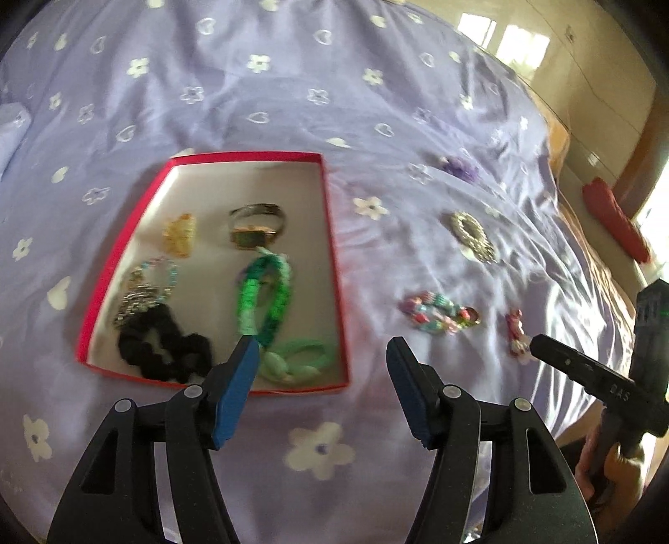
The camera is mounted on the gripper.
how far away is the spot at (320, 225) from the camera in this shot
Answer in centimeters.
It's roughly 26.5 cm from the lens.
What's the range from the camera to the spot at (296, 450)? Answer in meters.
Looks like 0.132 m.
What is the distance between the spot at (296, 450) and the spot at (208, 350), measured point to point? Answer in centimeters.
I get 8.9 cm.
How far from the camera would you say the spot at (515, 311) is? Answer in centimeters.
Maybe 24.7 cm.
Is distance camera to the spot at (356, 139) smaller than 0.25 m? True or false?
false
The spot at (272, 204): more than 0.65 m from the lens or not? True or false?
false
